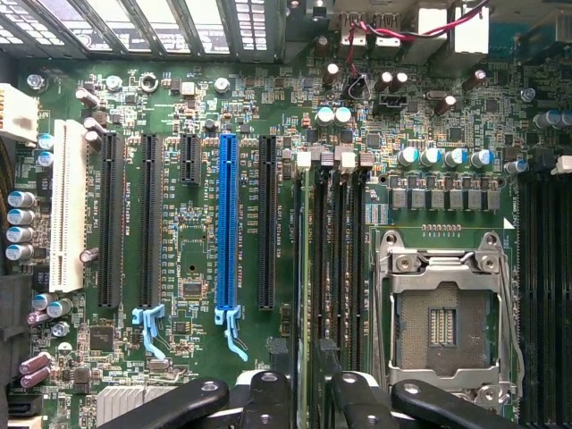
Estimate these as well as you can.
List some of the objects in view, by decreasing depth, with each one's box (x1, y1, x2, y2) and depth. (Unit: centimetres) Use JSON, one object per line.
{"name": "green computer motherboard", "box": [16, 53, 559, 429], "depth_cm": 19.7}
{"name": "black expansion slot", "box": [518, 173, 572, 428], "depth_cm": 19.6}
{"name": "black expansion slot", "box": [311, 168, 329, 341], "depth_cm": 19.3}
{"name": "black expansion slot", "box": [349, 170, 367, 371], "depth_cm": 19.3}
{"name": "black expansion slot", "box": [331, 172, 348, 361], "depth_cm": 19.1}
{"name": "black expansion slot", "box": [258, 136, 277, 309], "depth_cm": 18.9}
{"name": "black expansion slot", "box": [180, 134, 202, 186], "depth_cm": 18.8}
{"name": "black expansion slot", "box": [97, 132, 125, 308], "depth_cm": 18.2}
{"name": "blue expansion slot", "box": [214, 134, 248, 361], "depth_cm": 18.2}
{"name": "black expansion slot", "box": [139, 134, 163, 307], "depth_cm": 18.2}
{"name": "white expansion slot", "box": [49, 120, 88, 292], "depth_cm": 17.9}
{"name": "silver heatsink", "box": [97, 386, 176, 427], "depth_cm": 17.8}

